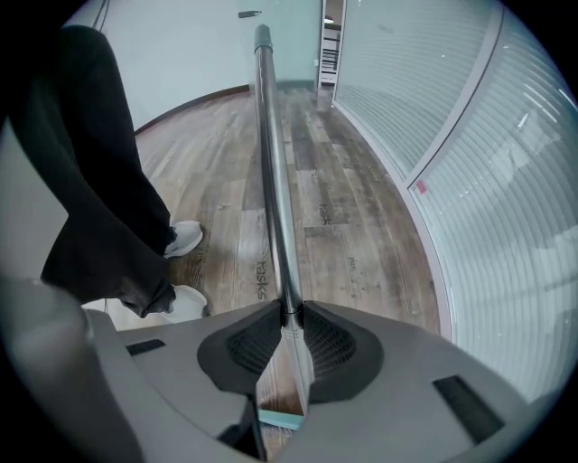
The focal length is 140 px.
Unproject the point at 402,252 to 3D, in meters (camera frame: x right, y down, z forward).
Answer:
(0.329, 0.057, 0.338)

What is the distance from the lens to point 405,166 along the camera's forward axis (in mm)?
405

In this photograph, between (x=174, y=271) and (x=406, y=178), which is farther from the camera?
(x=406, y=178)

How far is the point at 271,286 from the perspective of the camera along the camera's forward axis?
31.6cm

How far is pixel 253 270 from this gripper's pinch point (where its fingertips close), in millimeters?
247

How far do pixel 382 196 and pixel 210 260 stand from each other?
59.3 centimetres

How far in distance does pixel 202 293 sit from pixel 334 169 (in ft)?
1.945

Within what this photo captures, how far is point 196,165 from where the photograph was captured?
531mm

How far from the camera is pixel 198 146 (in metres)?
0.619

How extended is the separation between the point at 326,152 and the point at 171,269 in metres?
0.723

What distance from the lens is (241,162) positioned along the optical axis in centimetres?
51.2

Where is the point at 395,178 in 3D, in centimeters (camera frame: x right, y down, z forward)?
(42.0, -22.4, 45.3)

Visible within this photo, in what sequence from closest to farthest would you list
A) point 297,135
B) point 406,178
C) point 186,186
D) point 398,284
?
1. point 398,284
2. point 406,178
3. point 186,186
4. point 297,135

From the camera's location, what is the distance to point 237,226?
38.6 cm

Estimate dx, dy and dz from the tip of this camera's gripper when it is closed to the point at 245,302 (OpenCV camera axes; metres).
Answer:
(-0.105, 0.114, 0.194)

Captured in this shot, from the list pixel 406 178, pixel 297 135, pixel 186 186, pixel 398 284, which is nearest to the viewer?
pixel 398 284

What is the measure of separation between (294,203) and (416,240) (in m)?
0.420

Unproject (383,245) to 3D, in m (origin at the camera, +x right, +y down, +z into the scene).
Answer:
(0.265, 0.034, 0.350)

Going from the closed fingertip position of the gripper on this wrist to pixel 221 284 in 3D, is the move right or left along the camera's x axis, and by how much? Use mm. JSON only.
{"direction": "left", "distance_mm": 174}

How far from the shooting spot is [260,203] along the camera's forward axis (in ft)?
1.372

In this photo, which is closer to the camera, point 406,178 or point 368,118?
point 406,178

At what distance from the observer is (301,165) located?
0.490 m

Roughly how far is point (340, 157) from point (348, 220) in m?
0.307

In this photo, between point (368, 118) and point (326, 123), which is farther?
point (326, 123)

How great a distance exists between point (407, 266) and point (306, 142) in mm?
631

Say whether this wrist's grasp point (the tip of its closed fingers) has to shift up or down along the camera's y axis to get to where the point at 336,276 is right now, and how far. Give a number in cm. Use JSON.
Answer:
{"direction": "down", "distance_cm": 5.3}

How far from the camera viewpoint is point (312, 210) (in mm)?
402
